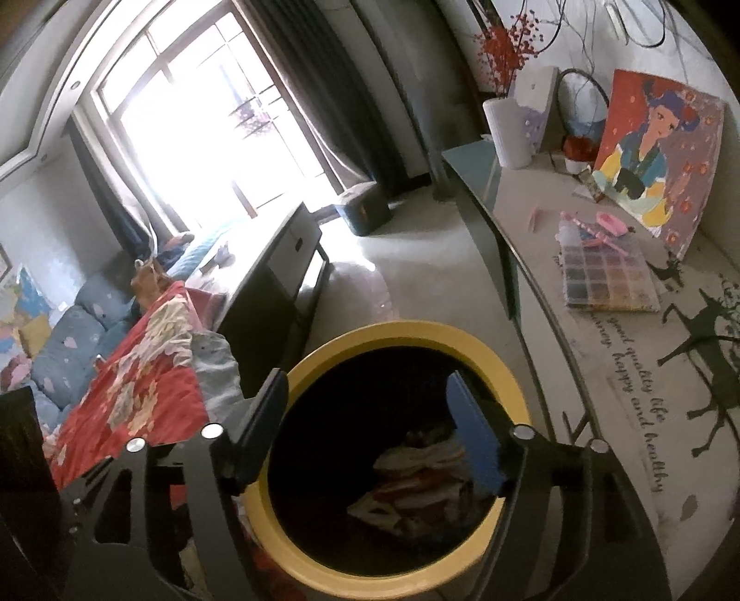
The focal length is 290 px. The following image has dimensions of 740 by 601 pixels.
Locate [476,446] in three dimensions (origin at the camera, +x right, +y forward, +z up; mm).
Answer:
(36, 79, -47)

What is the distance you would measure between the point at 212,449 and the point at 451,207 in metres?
1.65

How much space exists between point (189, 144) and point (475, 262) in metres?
2.48

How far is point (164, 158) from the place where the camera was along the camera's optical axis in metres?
1.90

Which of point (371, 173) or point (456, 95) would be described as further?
point (371, 173)

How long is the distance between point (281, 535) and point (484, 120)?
5.902ft

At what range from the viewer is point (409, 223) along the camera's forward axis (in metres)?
1.58

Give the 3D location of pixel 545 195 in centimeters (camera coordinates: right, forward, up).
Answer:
(37.6, 48.3, 22.8)

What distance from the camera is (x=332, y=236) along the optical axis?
191.3cm

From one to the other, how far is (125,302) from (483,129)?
10.891 feet

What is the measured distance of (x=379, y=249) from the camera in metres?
1.51

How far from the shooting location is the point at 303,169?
2087 millimetres

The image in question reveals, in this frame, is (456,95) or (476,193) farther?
(456,95)

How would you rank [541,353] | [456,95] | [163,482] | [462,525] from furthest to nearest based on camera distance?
1. [456,95]
2. [541,353]
3. [462,525]
4. [163,482]

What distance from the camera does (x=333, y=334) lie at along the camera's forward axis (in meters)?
1.18

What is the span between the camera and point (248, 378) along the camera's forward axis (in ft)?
2.63

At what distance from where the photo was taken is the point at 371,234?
1693 mm
